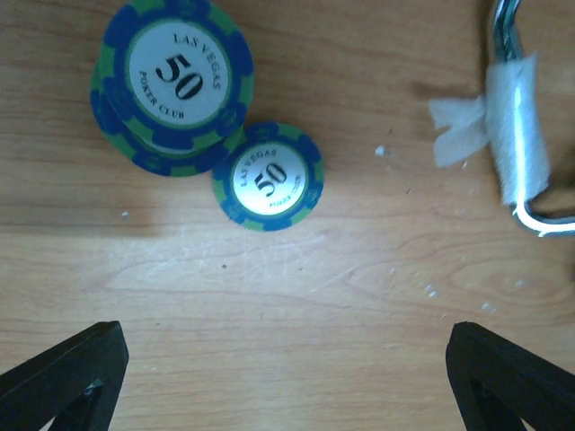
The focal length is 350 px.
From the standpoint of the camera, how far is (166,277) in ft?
0.44

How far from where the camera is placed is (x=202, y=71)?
3.71 inches

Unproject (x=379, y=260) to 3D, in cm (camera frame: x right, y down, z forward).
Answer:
(4.1, 1.9, 15.0)

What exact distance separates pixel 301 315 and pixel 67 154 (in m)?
0.11

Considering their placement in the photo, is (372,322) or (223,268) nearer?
(223,268)

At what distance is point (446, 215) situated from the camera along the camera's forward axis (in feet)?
0.48

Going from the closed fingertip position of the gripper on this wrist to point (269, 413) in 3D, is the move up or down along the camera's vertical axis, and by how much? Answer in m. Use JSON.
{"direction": "down", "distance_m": 0.062}

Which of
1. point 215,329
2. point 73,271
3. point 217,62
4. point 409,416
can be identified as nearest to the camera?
point 217,62

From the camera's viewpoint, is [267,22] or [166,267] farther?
[166,267]

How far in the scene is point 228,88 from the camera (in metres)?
0.10

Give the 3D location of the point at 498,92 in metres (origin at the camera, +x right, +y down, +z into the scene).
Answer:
(0.075, -0.043, 0.121)

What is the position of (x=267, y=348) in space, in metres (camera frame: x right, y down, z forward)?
(-0.008, 0.058, 0.156)

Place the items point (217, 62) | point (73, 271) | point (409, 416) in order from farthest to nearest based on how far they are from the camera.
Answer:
point (409, 416) > point (73, 271) > point (217, 62)

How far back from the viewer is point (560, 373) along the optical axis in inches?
2.49

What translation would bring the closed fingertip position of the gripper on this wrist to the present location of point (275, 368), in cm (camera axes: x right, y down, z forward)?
(-0.5, 3.5, 6.6)

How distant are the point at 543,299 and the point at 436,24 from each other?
0.490 feet

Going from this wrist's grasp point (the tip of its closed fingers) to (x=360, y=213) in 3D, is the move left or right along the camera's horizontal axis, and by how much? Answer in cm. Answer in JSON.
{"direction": "right", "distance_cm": 3.0}

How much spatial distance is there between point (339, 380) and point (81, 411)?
12.4 cm

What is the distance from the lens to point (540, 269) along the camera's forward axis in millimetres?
171

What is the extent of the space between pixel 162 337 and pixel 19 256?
2.33 inches

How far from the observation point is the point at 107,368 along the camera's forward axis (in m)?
0.09

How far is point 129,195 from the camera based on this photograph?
119 millimetres

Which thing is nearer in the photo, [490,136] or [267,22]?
[267,22]

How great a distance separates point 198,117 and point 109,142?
3.5cm

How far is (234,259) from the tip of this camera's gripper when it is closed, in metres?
0.05

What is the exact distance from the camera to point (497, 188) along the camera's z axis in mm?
147

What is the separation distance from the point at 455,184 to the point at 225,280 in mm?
101
